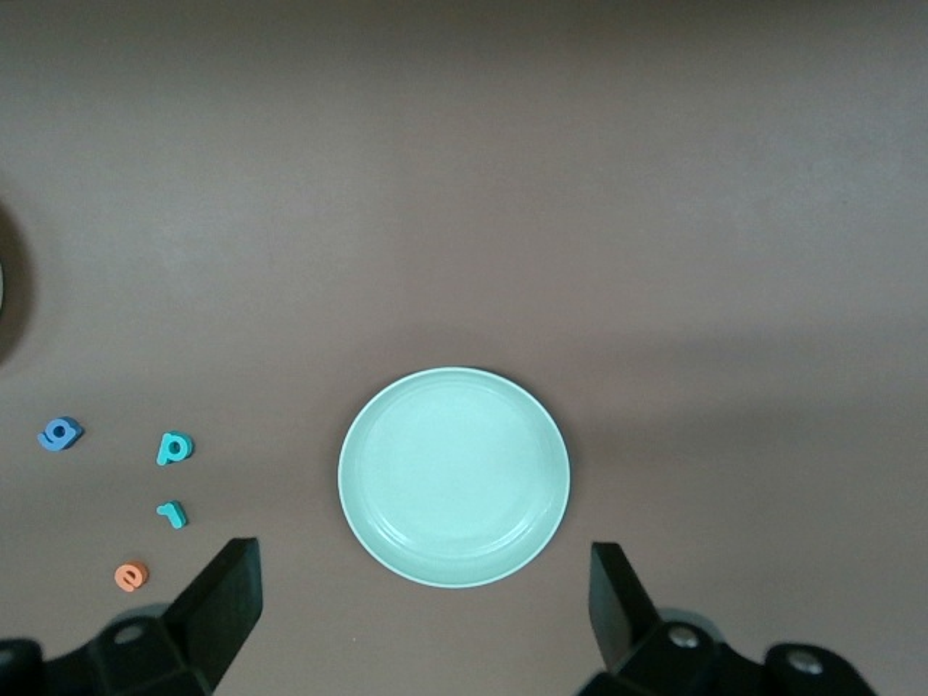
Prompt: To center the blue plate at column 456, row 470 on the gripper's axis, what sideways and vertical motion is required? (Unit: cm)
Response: Right by 0.4 cm / down by 8.6 cm.

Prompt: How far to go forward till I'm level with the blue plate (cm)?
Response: Approx. 33.0 cm.

